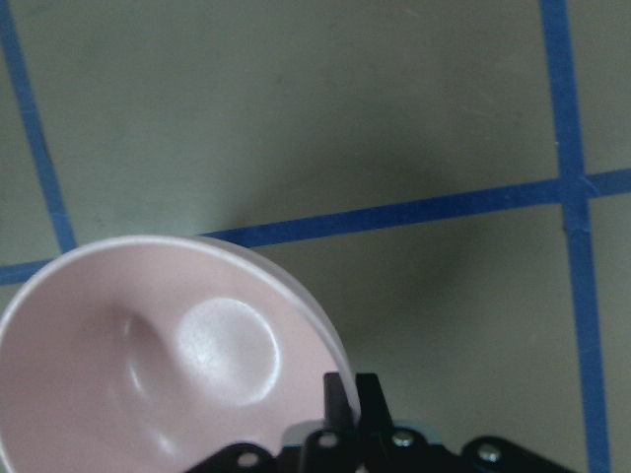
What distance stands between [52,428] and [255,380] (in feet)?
0.24

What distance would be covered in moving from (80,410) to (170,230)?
0.282 ft

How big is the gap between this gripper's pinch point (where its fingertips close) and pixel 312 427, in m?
0.02

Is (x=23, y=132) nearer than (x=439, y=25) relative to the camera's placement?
No

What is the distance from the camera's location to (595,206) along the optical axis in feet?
0.61

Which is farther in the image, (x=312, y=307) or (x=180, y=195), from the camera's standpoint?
(x=180, y=195)

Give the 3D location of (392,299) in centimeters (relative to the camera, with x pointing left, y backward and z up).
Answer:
(-3.4, -20.7, -2.7)

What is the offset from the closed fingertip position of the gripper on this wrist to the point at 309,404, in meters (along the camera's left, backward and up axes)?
(0.015, -0.013, -0.005)

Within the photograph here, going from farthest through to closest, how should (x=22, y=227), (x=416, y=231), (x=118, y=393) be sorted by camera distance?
(x=22, y=227) > (x=416, y=231) > (x=118, y=393)

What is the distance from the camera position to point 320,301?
0.21 m

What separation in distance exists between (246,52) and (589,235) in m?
0.16

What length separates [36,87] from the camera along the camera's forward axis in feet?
0.70

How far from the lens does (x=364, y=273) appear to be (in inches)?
8.14

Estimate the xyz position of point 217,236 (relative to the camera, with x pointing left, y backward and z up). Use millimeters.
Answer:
(46, -214, 1)

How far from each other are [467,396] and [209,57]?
191 millimetres

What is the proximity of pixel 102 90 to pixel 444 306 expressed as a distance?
18.4cm

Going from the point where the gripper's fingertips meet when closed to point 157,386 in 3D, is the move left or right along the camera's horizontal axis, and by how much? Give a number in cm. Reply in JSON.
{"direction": "left", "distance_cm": 7.6}

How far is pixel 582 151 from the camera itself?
184mm

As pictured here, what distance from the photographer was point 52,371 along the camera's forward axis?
0.16m

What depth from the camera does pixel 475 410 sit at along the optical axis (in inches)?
8.29

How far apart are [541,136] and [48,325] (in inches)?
7.73

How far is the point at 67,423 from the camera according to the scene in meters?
0.16

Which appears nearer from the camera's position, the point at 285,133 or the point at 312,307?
the point at 312,307

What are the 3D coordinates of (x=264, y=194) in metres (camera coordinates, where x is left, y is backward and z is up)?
(0.024, -0.207, 0.020)

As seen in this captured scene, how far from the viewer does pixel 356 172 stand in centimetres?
19.9

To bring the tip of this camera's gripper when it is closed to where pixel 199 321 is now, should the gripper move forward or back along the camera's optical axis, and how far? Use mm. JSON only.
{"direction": "forward", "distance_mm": 20}

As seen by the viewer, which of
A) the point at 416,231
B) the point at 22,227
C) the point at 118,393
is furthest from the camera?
the point at 22,227
